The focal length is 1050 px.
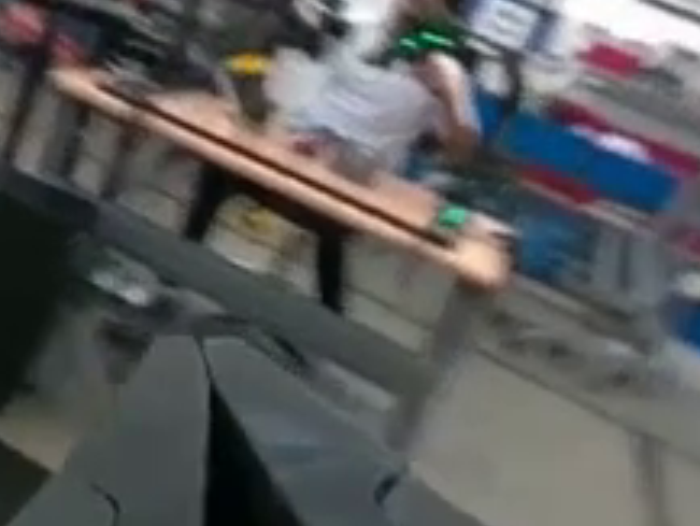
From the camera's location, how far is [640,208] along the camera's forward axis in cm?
490.3

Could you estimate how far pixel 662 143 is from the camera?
15.946 feet

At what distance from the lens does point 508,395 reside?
173.51 inches

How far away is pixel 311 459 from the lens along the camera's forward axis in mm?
79

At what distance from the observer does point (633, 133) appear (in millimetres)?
4871

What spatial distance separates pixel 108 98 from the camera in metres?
2.703

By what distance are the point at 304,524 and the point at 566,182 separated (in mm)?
4937

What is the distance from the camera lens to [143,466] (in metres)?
0.075

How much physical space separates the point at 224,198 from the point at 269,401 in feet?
9.339

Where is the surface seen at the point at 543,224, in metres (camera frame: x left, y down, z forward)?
(-0.818, -0.180, 4.951)

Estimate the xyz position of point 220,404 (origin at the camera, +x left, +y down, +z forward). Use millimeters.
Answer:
(11, 12, 89)

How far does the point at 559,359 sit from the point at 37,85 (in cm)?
277.9

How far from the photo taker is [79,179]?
312.5 centimetres

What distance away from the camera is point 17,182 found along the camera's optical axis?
252.0 centimetres

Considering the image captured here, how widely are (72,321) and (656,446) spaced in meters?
2.647

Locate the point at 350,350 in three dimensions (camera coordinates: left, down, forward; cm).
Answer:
(1.5, 22.4, 281.2)
